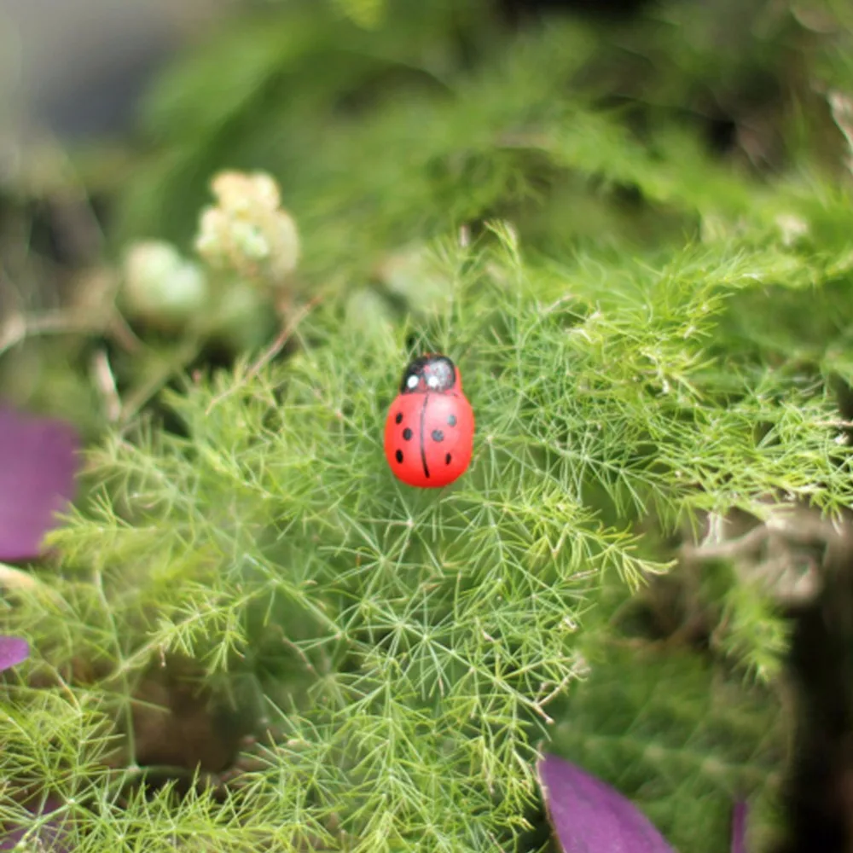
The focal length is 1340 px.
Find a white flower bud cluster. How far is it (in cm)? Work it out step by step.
Location: (248, 229)
Opposite edges: (219, 172), (277, 286)
Size in pixels = √((277 - 219)² + (286 - 172)²) = 128 px
Real size ≈ 1.3 cm
Depth = focal length × real size / size in pixels = 1340 × 1.3 / 128 = 13.6 cm
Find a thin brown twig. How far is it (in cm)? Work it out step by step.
Location: (269, 351)
Opposite edges: (209, 414), (321, 296)
Size in pixels = √((321 - 209)² + (414 - 296)²) = 163 px
Real size ≈ 1.7 cm
Depth = focal length × real size / size in pixels = 1340 × 1.7 / 163 = 14.0 cm
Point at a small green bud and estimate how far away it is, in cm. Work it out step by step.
Location: (162, 286)
Opposite edges: (128, 250), (193, 320)
Size in pixels = √((193 - 128)² + (320 - 250)²) = 96 px
Real size ≈ 1.1 cm
Depth = focal length × real size / size in pixels = 1340 × 1.1 / 96 = 15.4 cm
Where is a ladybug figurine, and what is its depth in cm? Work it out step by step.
Location: (429, 424)
Opposite edges: (426, 487), (434, 354)
Size in pixels = √((434 - 426)² + (487 - 354)²) = 133 px
Real size ≈ 1.2 cm
Depth = focal length × real size / size in pixels = 1340 × 1.2 / 133 = 12.1 cm
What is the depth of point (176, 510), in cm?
13.4
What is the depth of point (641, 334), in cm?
12.3
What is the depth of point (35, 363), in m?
0.17
